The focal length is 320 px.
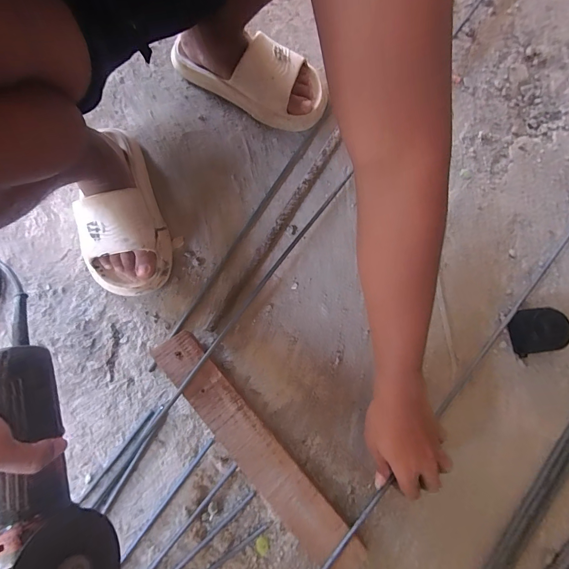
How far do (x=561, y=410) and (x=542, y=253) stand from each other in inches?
9.12

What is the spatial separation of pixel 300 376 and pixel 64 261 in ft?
1.307

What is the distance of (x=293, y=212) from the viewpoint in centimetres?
51.0

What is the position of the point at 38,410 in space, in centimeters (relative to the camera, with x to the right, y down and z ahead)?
(-24.9, 12.8, 33.5)

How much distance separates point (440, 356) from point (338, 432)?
7.29 inches

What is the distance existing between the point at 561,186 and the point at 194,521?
753 millimetres

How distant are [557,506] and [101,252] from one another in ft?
2.349

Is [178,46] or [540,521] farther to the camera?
[178,46]

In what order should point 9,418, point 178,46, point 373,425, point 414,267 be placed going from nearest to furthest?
point 414,267 < point 9,418 < point 373,425 < point 178,46

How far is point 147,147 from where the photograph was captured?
1.762 feet

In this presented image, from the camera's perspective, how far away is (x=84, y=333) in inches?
19.07

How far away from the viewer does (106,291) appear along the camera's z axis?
0.494 m

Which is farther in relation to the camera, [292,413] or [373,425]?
[292,413]

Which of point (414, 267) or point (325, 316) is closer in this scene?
point (414, 267)

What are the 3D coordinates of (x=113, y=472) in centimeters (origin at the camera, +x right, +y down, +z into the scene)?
(-23.1, 25.5, 44.5)

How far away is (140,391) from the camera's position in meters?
0.468

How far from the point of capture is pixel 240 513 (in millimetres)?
442

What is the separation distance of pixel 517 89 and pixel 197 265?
0.625 meters

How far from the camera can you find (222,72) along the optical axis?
0.505 m

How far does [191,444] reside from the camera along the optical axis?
0.455m

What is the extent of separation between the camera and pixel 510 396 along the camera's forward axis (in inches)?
17.78

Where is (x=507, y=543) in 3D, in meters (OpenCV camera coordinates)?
(0.300, 0.347, 0.426)

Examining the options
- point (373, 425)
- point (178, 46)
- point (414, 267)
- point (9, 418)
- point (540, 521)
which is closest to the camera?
point (414, 267)
